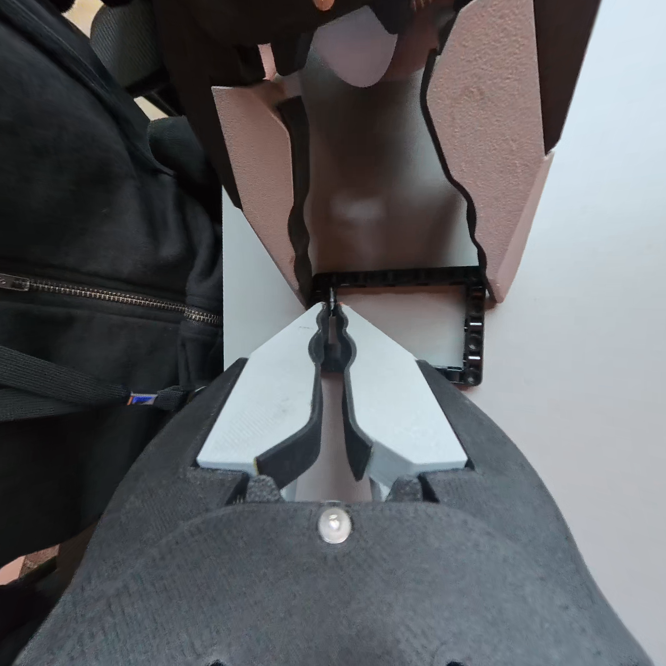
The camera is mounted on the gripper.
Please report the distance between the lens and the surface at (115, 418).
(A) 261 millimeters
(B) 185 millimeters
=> (B)
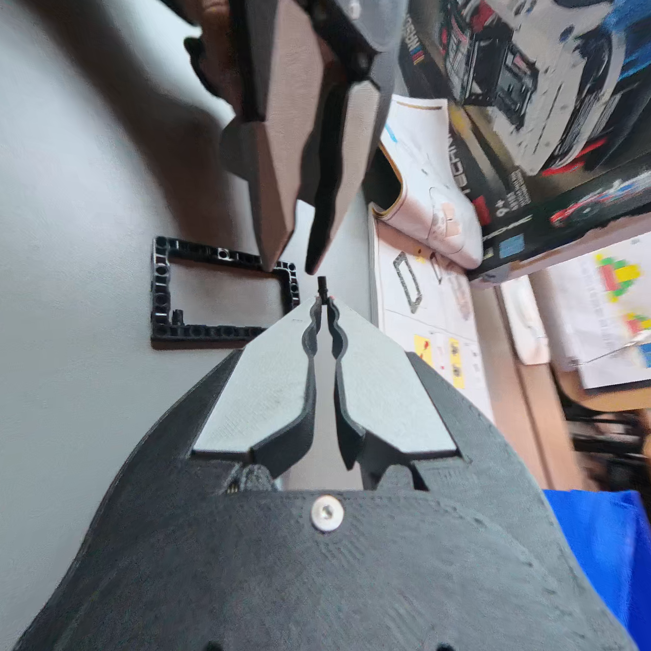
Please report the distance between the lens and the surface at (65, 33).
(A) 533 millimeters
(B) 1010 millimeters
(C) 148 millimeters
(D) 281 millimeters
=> (C)
